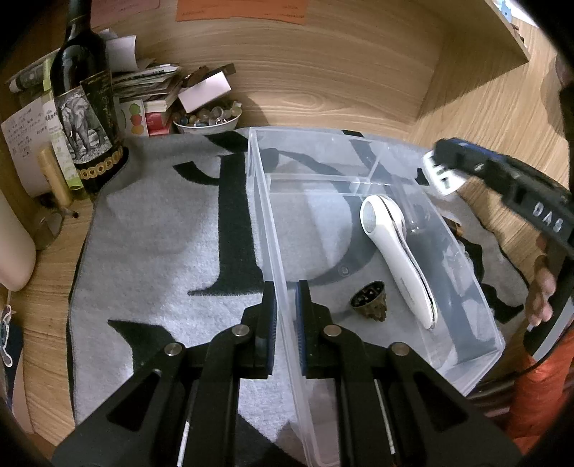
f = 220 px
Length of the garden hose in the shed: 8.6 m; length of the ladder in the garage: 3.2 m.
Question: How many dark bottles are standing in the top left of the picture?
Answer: There is one dark bottle there.

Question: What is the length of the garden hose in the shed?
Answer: 8.6 m

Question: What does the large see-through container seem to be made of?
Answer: It seems to be made of clear plastic.

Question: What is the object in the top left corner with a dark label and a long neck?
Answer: A dark bottle

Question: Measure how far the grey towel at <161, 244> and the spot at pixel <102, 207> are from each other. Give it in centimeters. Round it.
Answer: Measured in 3D, the distance from the grey towel at <161, 244> to the spot at pixel <102, 207> is 10 cm.

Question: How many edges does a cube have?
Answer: A cube has 12 edges.

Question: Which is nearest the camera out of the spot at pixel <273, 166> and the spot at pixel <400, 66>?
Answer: Comparing the spot at pixel <273, 166> with the spot at pixel <400, 66>, the nearer to the camera is the spot at pixel <273, 166>.

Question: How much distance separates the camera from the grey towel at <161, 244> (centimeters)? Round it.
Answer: The grey towel at <161, 244> appears at a camera distance of 18 cm.

